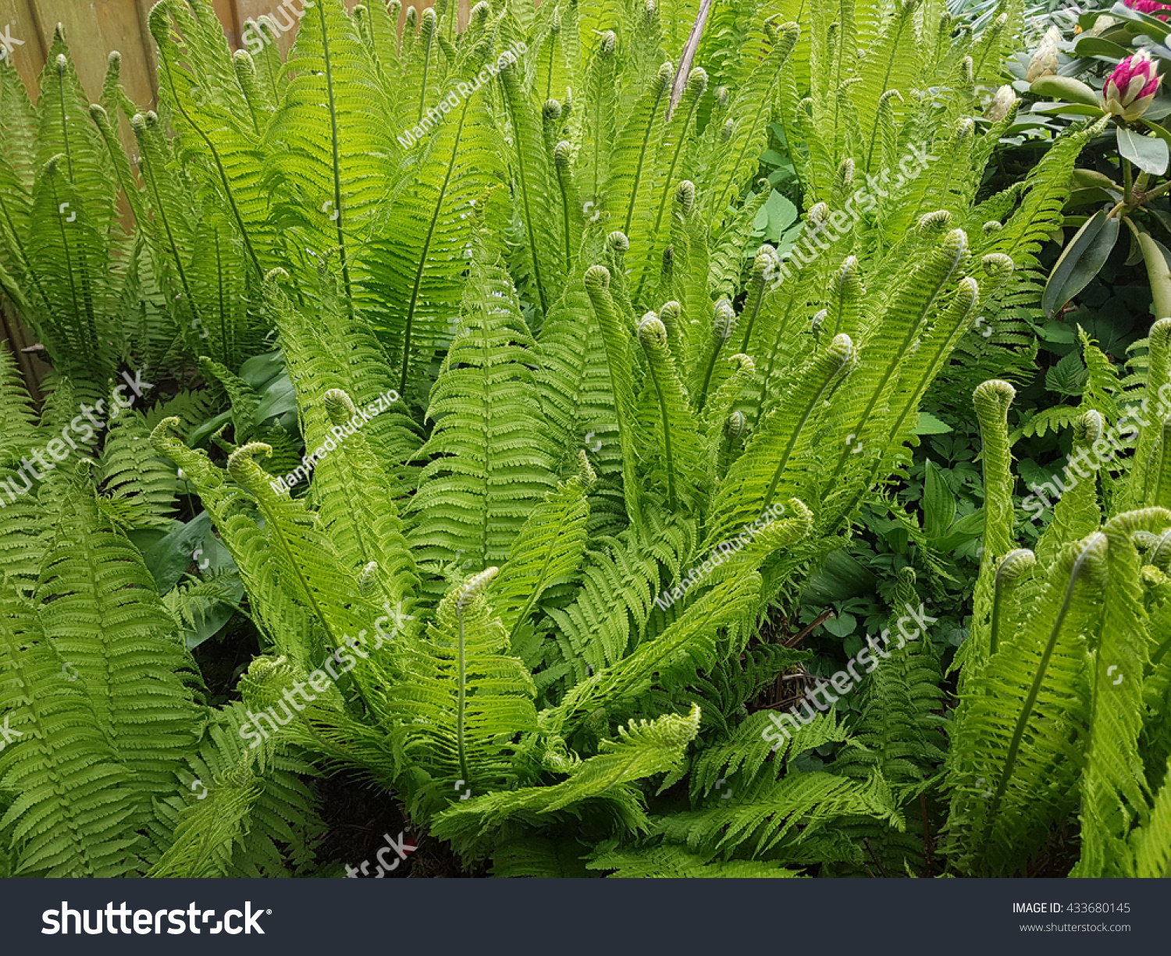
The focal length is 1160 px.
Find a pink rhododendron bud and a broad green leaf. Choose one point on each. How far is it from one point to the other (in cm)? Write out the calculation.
Pink rhododendron bud: at (1131, 87), depth ≈ 144.6 cm
Broad green leaf: at (1080, 261), depth ≈ 144.5 cm
Difference across the image ≈ 22.6 cm
Depth difference = 144.6 - 144.5 = 0.1 cm
Straight-line distance = √(difference across the image² + depth difference²) = √(22.6² + 0.1²) = 22.6 cm
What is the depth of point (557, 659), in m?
1.129
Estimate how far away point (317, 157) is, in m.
1.222
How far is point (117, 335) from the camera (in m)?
1.453
